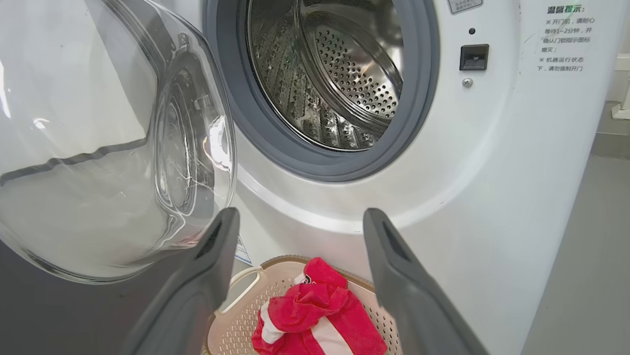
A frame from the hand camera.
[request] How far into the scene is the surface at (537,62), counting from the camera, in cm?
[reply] 26.5 cm.
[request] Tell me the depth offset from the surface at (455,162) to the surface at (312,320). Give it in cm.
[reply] 9.2 cm.
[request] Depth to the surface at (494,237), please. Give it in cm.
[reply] 36.2 cm.
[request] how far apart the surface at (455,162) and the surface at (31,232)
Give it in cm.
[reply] 39.5 cm.
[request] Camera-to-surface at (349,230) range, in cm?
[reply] 48.9 cm.
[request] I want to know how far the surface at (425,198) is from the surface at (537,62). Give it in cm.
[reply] 18.5 cm.
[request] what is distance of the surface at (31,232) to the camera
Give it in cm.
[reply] 20.5 cm.
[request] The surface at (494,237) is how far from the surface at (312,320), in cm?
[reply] 26.6 cm.
